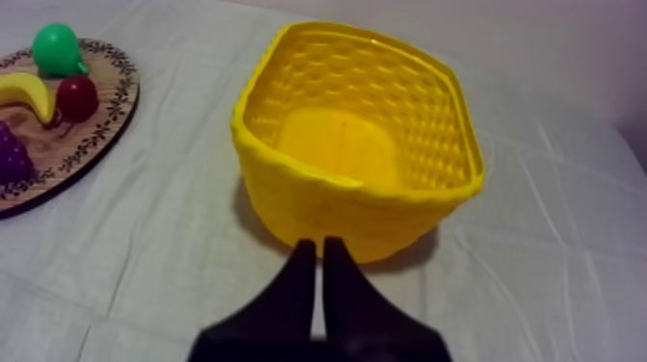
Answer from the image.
The range from the camera to the point at (x=521, y=309) is 30.7cm.
The range from the camera to the point at (x=100, y=92) is 35.4cm.
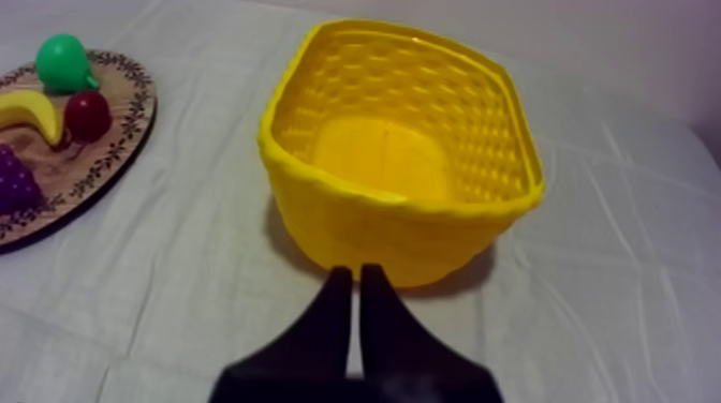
The range from the camera to the point at (x=667, y=258) is 38.3cm.
The range from the camera to the point at (x=165, y=257) is 27.7cm.
